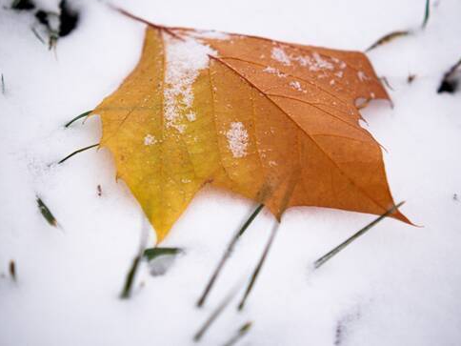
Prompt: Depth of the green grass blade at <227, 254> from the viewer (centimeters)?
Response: 15.9 cm

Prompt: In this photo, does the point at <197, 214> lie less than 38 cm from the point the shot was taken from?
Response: Yes

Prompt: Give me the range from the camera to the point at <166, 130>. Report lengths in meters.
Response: 0.196 m

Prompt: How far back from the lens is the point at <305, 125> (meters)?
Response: 0.191 m

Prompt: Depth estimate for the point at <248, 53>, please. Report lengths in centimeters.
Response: 22.1 cm

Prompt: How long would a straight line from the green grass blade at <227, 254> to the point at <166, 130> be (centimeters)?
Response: 6.7 cm

